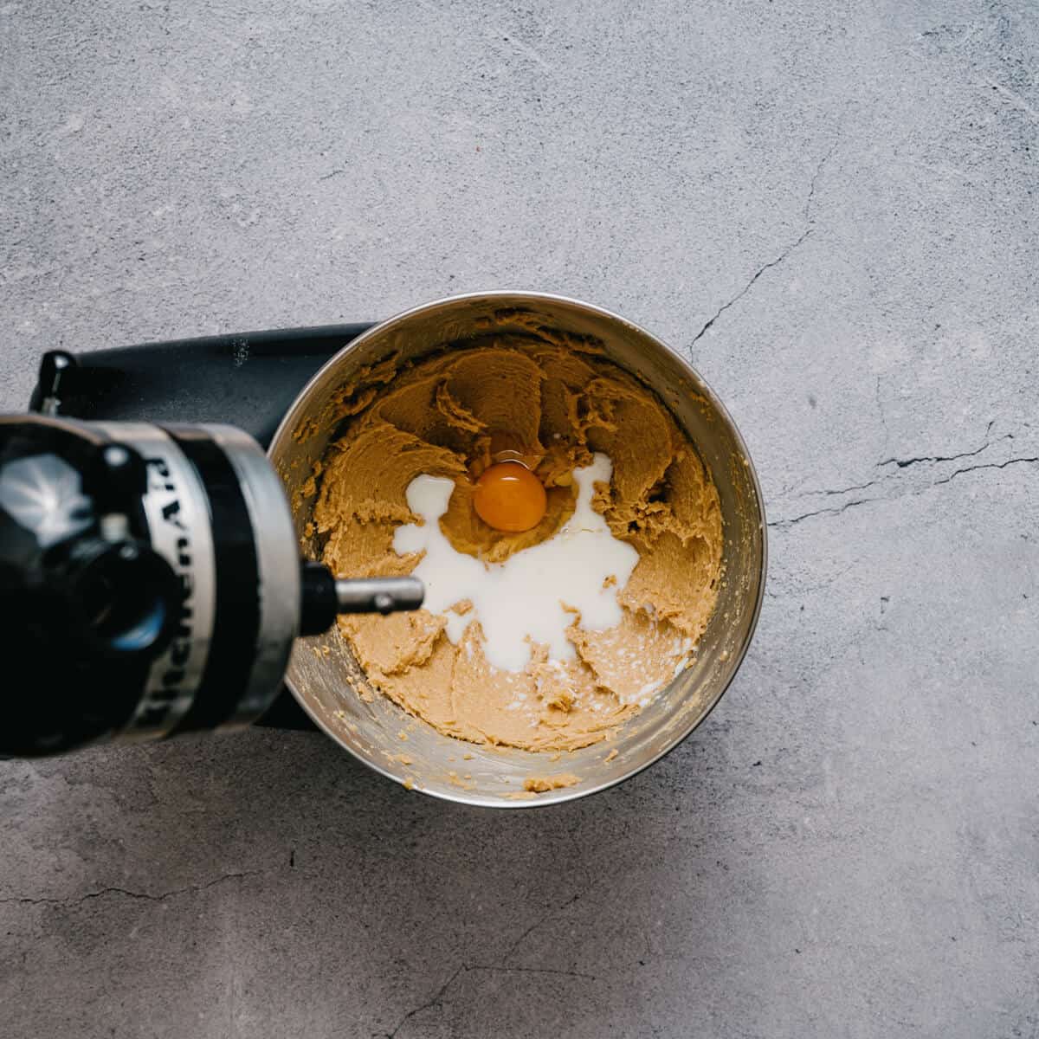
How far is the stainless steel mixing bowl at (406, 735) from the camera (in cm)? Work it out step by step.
Endpoints: (516, 291), (516, 808)
Actual size ≈ 24.3 cm
Size in pixels = 808 - 291 = 517 px
Focal length ≈ 1690 px
Depth = focal length * actual size / size in pixels = 1690 * 24.3 / 517 = 79.4 cm
